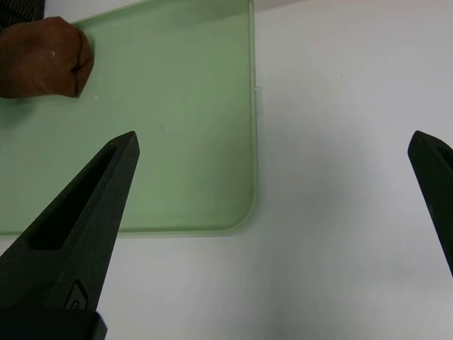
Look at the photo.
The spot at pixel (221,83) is 0.0 cm above the table.
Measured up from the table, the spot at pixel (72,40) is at 3.9 cm.
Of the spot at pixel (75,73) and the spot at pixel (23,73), the spot at pixel (23,73) is higher.
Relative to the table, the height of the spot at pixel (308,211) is 0.0 cm.
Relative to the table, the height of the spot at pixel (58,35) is 5.2 cm.
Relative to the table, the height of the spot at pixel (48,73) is 4.5 cm.
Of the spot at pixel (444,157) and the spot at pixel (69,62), the spot at pixel (69,62) is lower.
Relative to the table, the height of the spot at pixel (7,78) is 4.5 cm.
